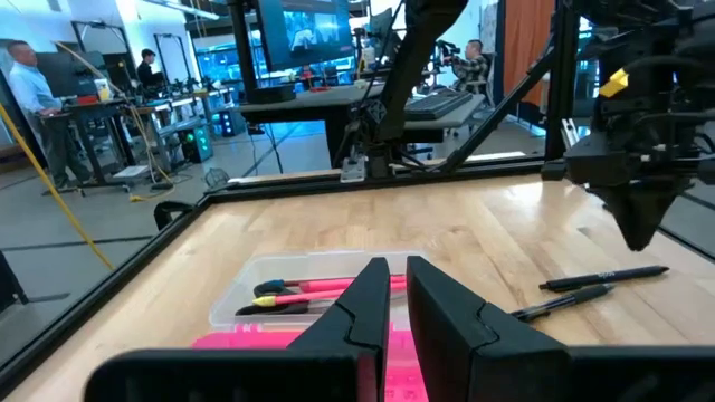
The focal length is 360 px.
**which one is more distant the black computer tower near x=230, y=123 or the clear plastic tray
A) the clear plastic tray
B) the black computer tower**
B

